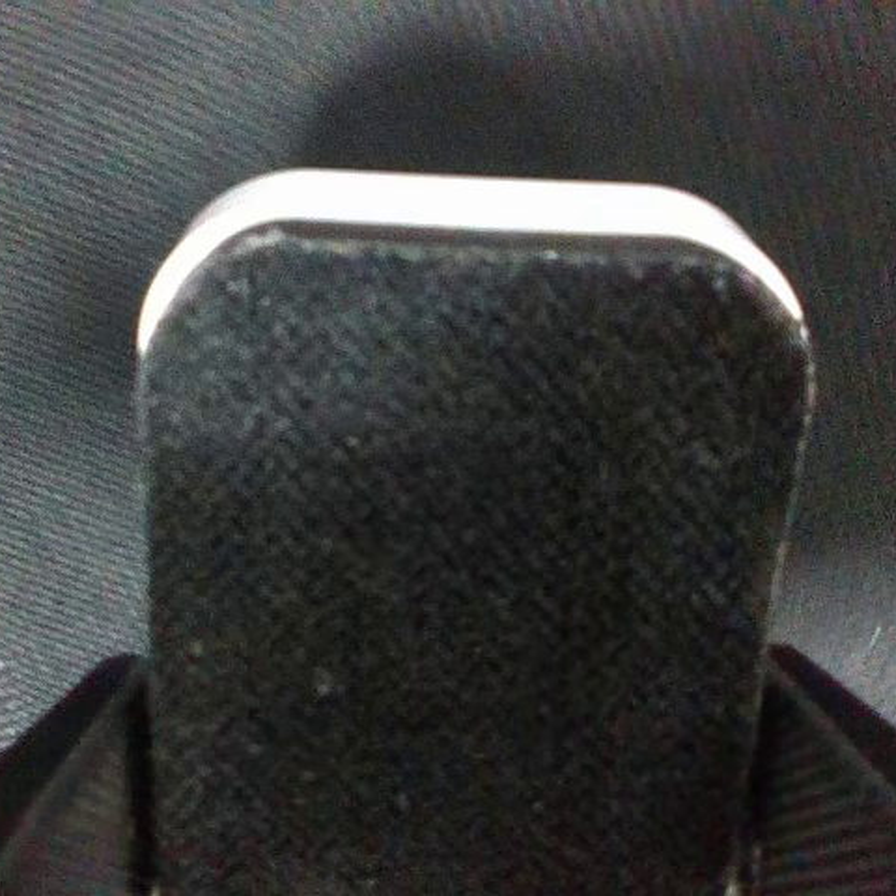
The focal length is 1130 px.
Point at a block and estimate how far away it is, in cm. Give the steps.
Location: (467, 486)
Edge pixels: (146, 532), (783, 532)
Size in the image = 783 - 146 = 637 px
Physical size ~ 5.3 cm
Depth = focal length * physical size / size in the image = 1130 * 5.3 / 637 = 9.4 cm
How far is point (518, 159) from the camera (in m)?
0.14
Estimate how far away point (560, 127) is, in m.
0.14
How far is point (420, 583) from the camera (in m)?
0.10
